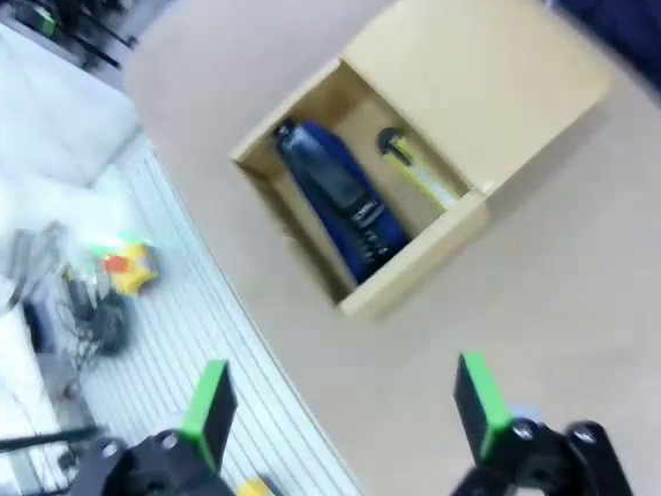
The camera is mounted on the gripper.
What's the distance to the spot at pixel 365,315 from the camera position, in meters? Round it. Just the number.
0.46

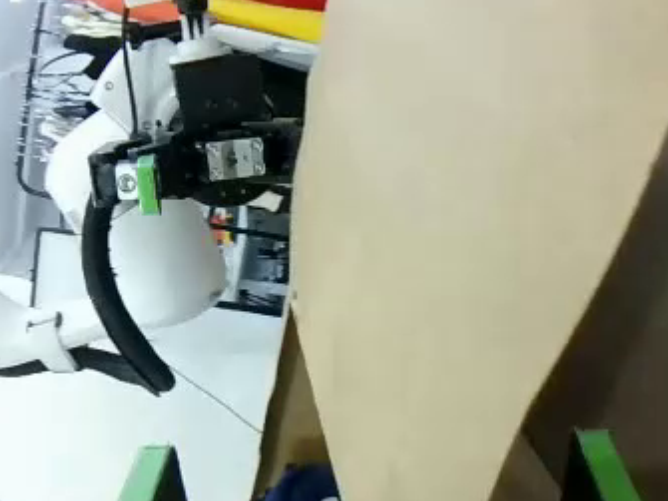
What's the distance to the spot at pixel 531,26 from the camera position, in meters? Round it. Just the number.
0.13

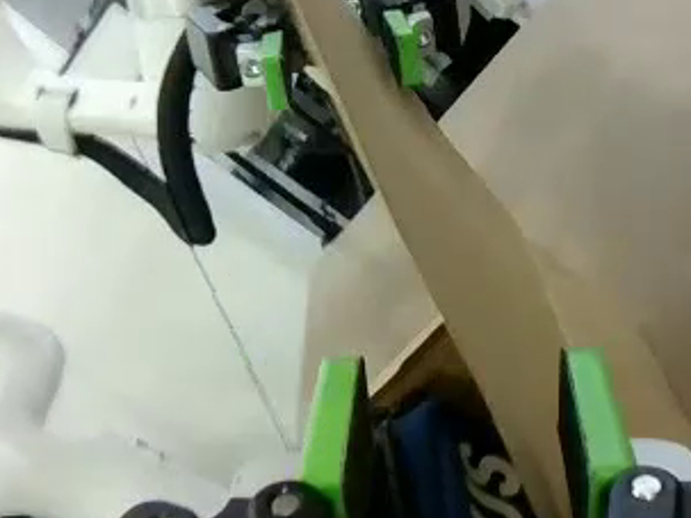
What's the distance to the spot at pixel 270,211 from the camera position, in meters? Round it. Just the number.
2.10

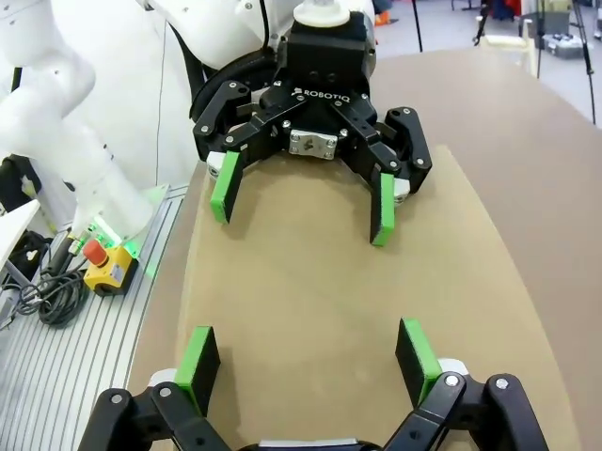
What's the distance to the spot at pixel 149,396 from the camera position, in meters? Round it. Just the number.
0.09

